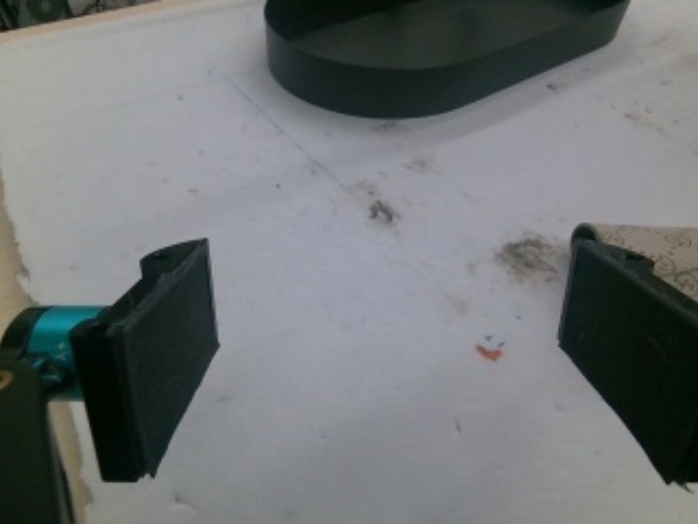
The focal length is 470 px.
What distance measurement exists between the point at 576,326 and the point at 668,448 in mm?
29

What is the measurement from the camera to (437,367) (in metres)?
0.163

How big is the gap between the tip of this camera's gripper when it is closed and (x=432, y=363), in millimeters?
62

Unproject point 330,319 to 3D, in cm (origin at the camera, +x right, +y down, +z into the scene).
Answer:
(-0.7, 2.1, 17.5)

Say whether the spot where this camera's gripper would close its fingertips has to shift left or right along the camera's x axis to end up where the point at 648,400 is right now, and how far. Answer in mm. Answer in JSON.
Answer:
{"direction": "right", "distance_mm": 41}

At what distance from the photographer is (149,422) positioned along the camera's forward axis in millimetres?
74

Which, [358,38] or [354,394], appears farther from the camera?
[358,38]

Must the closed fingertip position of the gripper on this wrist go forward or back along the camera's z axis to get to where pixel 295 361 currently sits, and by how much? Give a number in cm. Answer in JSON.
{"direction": "forward", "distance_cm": 4.9}

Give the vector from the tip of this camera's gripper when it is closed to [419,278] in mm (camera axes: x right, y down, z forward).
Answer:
(19, 0, 78)

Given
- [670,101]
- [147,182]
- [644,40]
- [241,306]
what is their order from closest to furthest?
[241,306], [147,182], [670,101], [644,40]

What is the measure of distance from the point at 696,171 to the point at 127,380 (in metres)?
0.289

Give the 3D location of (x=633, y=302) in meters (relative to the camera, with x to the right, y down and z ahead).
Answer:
(0.050, 0.007, 0.083)

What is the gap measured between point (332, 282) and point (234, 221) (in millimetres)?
55

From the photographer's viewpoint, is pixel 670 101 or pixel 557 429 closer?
pixel 557 429

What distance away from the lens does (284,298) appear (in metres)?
0.180

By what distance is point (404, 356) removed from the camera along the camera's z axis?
0.166 m

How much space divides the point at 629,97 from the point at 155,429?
0.338m

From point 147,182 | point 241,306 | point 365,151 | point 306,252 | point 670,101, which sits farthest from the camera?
point 670,101

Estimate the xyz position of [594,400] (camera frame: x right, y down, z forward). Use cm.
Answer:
(8.2, 4.6, 15.8)

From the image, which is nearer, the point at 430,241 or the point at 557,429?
the point at 557,429

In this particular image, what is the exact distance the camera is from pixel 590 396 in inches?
6.25

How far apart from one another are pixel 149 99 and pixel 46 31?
0.539ft

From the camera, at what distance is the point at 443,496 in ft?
0.441

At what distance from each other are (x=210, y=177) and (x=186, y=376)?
158 millimetres

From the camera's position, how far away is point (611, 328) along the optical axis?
88 millimetres

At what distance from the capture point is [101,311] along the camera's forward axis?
7.9cm

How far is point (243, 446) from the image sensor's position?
0.141 m
